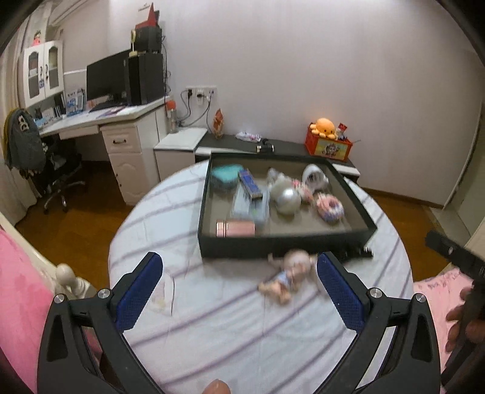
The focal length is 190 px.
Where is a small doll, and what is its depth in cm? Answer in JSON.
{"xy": [288, 275], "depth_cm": 21.3}
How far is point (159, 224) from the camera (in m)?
0.298
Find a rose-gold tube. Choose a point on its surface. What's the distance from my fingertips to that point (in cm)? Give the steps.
Where the fingertips would meet: at (237, 248), depth: about 13.1 cm
Rose-gold tube: at (236, 228), depth: about 24.7 cm
Ahead = object depth - fingertip depth = 24.7 - 13.1 = 11.6 cm
Right of the fingertips: about -0.2 cm
Down from the fingertips: about 0.4 cm
Total distance = sqrt(ahead^2 + right^2 + down^2) = sqrt(11.6^2 + (-0.2)^2 + 0.4^2) = 11.6 cm
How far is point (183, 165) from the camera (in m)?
1.247
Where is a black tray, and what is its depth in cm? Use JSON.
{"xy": [282, 244], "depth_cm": 23.9}
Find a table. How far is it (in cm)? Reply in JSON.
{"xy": [230, 333], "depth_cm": 17.6}
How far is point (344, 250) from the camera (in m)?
0.265
